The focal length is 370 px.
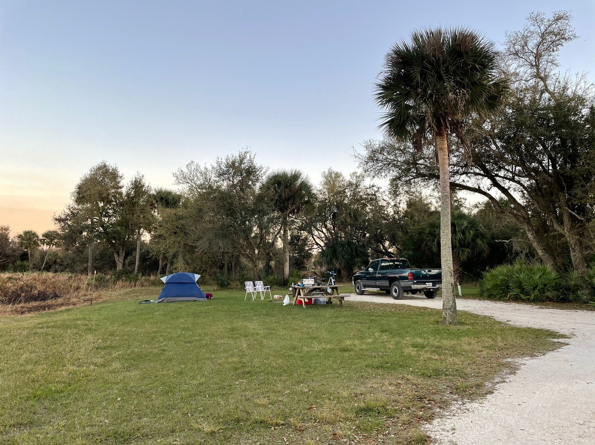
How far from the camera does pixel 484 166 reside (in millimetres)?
16312

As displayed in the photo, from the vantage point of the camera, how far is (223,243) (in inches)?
822

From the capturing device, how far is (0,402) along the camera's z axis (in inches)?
157

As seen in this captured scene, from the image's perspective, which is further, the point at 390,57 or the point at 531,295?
the point at 531,295

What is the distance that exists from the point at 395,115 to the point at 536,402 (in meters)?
8.04

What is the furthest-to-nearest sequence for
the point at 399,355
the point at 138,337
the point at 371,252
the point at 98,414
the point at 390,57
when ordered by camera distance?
the point at 371,252
the point at 390,57
the point at 138,337
the point at 399,355
the point at 98,414

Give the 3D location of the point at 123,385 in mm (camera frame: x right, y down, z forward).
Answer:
(-2188, 2056, 4605)

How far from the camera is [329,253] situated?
29.0 meters

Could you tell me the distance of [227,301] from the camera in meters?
15.4

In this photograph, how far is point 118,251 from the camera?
34.5 meters

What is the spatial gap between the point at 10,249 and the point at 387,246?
136 ft

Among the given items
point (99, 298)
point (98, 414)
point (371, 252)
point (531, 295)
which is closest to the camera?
point (98, 414)

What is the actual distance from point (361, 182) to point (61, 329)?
85.3ft

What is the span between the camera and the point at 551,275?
13.8m

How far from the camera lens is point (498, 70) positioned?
9859mm

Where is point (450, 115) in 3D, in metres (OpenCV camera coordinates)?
(4.01, -2.80, 9.55)

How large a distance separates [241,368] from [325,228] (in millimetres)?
27442

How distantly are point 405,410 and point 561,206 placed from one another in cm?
1540

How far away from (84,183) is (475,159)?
30.5 m

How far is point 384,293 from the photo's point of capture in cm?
1950

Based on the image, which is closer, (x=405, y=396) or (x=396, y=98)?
(x=405, y=396)

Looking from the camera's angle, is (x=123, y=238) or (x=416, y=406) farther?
(x=123, y=238)

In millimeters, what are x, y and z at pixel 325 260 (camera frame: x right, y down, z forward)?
(2264, 3012, 29203)
